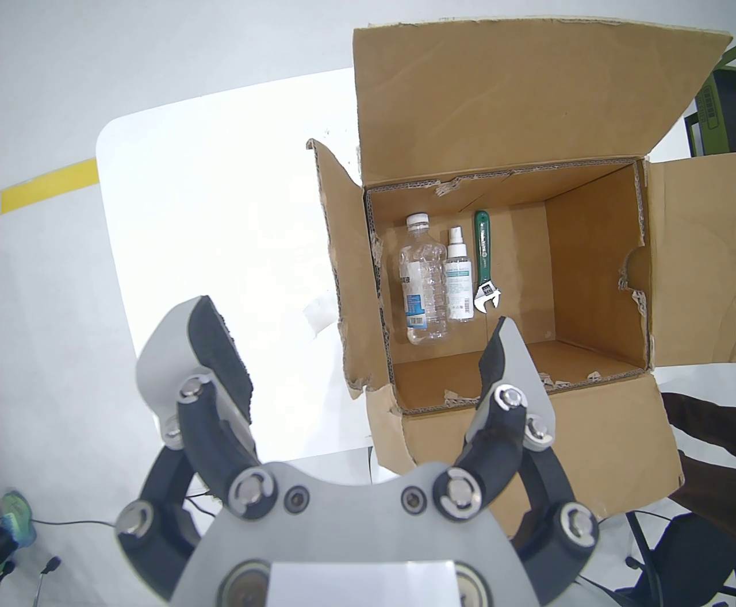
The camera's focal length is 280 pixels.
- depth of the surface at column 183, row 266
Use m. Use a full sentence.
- Seen from the camera, the surface at column 183, row 266 lies at a depth of 0.423 m.
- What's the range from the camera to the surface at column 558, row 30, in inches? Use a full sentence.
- Looking through the camera, the surface at column 558, row 30 is about 6.1 in away.
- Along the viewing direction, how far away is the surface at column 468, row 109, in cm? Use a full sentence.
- The camera is separated from the surface at column 468, row 109 by 20.4 cm.
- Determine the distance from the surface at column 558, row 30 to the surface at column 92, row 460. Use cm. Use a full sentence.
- The surface at column 558, row 30 and the surface at column 92, row 460 sit about 172.8 cm from each other.
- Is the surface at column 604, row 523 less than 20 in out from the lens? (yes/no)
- no
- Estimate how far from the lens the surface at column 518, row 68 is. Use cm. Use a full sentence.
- The surface at column 518, row 68 lies at roughly 17.7 cm from the camera.
